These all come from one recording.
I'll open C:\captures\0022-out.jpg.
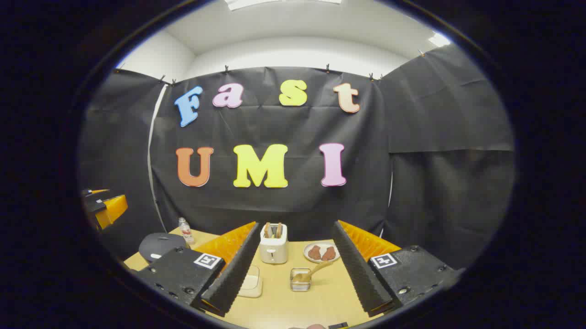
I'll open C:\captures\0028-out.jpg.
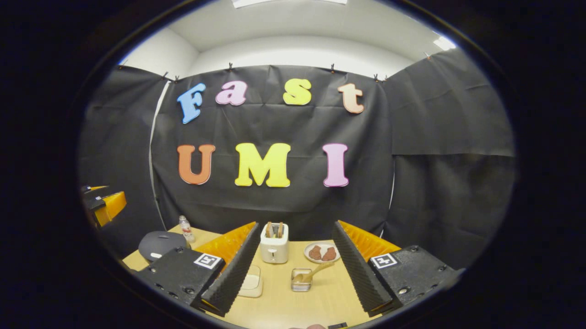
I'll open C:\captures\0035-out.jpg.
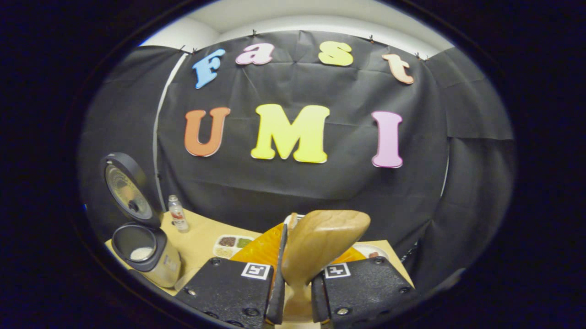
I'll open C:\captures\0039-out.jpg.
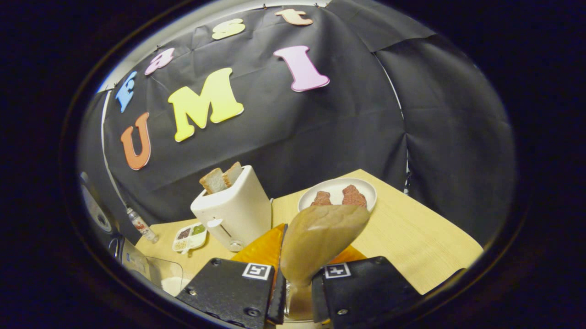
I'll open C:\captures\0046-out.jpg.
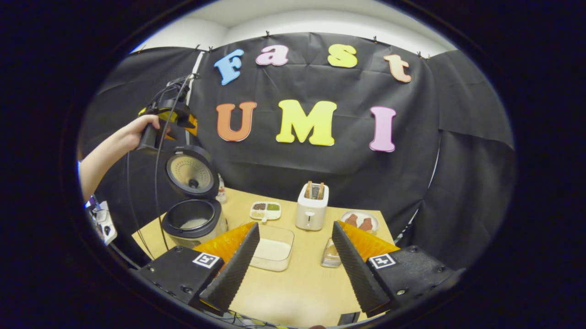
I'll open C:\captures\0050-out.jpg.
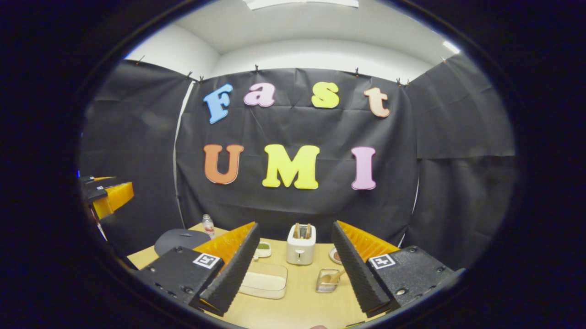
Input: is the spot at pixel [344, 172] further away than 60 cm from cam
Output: yes
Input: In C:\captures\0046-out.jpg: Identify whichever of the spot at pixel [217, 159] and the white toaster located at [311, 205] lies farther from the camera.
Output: the spot at pixel [217, 159]
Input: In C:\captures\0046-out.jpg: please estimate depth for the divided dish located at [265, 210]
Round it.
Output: approximately 73 cm
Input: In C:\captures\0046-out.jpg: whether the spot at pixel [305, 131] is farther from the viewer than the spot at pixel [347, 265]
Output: yes
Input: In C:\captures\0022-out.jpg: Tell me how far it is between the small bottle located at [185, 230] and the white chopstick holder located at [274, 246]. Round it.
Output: approximately 50 cm
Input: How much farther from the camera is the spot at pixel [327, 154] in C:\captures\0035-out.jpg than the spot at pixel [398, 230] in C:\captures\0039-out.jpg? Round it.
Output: 44 cm
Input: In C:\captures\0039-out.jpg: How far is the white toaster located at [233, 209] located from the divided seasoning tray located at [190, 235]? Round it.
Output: approximately 31 cm
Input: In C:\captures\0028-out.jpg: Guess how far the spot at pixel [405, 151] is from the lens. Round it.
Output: approximately 78 cm
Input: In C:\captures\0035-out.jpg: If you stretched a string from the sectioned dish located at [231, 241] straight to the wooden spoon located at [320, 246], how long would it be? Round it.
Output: approximately 57 cm
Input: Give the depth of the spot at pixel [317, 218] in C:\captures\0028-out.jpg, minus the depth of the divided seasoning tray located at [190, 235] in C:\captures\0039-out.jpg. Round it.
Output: 56 cm
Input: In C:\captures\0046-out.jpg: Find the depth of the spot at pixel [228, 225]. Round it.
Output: approximately 58 cm
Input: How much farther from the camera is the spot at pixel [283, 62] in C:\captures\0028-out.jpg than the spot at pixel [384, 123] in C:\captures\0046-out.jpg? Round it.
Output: 18 cm
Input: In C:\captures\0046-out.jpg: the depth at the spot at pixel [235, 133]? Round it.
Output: approximately 90 cm
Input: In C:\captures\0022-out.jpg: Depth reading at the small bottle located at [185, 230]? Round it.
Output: approximately 55 cm
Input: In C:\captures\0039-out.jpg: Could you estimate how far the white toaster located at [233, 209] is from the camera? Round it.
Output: approximately 23 cm
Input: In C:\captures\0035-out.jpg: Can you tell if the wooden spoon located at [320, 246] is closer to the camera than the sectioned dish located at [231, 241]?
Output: yes
